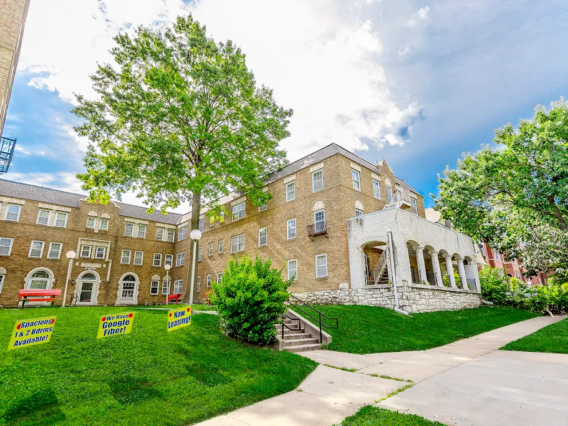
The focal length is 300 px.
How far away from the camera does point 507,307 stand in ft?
73.1

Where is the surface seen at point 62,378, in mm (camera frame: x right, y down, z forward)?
(-3962, 2957, 5468)

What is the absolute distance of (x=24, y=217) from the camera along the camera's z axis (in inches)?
1060

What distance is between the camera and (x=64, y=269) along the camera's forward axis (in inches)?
1084

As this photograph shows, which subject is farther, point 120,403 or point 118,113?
point 118,113

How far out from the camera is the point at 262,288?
891 cm

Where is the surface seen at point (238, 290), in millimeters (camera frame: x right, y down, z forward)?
(-1313, 2231, 8771)

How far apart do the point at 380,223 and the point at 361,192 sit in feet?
13.7

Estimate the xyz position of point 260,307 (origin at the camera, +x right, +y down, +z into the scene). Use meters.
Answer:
(-0.67, 2.66, 8.57)

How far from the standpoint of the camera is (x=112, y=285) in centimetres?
2997

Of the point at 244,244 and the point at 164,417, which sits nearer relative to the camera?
the point at 164,417

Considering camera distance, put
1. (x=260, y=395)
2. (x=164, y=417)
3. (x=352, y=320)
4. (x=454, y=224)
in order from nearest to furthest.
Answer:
(x=164, y=417) < (x=260, y=395) < (x=352, y=320) < (x=454, y=224)

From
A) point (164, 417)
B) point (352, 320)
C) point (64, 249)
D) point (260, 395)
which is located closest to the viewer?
point (164, 417)

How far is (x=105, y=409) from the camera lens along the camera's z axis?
183 inches

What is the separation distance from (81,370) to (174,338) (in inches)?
98.2

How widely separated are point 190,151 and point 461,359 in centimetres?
1941

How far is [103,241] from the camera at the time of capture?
30139mm

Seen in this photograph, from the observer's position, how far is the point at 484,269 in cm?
2839

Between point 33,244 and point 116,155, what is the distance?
14.1 metres

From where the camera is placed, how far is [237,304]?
28.2 ft

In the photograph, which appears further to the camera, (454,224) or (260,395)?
(454,224)

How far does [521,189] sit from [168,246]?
3312cm

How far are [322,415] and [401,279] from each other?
43.4 ft
